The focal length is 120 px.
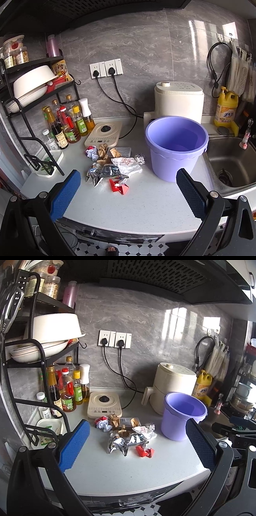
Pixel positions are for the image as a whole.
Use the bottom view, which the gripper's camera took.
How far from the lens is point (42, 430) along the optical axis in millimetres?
275

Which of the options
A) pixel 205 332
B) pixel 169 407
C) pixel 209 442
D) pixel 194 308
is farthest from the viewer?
pixel 205 332

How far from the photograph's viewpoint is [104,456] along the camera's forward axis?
381 millimetres

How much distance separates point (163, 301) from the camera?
21.47 inches

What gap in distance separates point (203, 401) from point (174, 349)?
477 mm

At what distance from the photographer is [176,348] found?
0.695 metres

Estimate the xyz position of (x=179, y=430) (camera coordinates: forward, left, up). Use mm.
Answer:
(432, -204, -174)

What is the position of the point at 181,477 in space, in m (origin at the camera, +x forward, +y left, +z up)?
(0.308, -0.180, -0.318)

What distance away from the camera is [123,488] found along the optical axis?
0.274 m

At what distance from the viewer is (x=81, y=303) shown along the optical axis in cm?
48.7

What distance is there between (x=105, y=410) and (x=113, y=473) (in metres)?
0.316

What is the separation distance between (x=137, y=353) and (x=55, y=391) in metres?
0.478

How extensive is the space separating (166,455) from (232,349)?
97.0 centimetres

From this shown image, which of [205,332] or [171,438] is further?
[205,332]

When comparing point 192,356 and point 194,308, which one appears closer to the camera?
point 194,308

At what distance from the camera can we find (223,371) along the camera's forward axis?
728 millimetres

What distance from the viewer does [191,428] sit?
3.77 inches

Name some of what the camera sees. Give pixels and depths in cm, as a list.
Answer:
- empty purple bucket (182, 415): 39.1 cm
- white crumpled paper (144, 432): 46.6 cm
- black rack (39, 348): 21.0 cm
- red wrapper (144, 452): 38.9 cm
- cream air fryer (172, 386): 54.8 cm
- induction hob (104, 404): 62.2 cm
